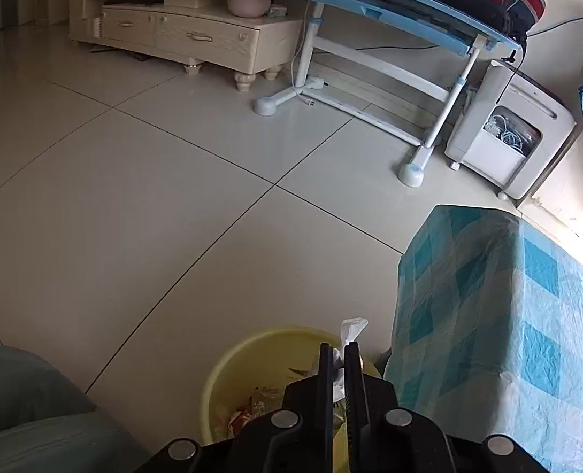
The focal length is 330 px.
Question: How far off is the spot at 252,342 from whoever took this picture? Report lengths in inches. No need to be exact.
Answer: 14 inches

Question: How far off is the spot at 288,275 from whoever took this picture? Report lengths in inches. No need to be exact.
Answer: 29 inches

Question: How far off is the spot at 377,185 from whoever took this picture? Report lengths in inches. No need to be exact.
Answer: 39 inches

